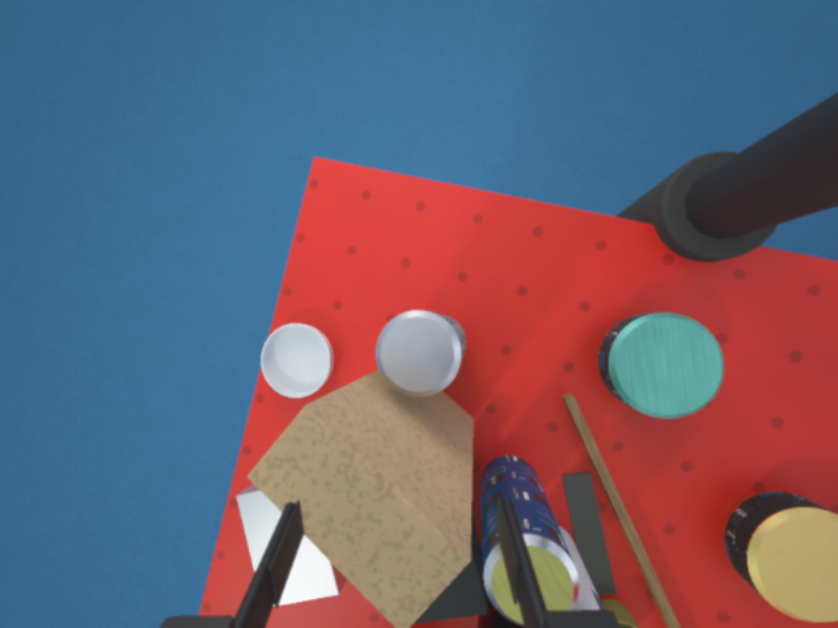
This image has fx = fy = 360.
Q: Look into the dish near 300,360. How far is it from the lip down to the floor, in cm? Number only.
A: 1
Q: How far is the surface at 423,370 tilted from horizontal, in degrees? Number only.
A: 0
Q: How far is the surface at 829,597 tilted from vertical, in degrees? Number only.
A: 90
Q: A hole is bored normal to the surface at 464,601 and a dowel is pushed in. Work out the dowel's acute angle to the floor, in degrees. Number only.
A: 90
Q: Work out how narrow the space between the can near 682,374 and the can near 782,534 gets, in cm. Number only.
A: 9
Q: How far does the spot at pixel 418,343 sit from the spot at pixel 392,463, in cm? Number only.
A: 8
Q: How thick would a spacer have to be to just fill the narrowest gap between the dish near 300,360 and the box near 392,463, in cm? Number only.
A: 5
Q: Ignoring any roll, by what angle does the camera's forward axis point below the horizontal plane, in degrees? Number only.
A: 81
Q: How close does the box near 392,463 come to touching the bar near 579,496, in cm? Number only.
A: 9
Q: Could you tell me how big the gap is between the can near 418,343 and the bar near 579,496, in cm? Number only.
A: 14
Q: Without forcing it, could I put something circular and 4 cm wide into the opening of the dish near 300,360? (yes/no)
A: Yes
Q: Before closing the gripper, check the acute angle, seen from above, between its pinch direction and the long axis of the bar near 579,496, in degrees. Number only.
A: 80
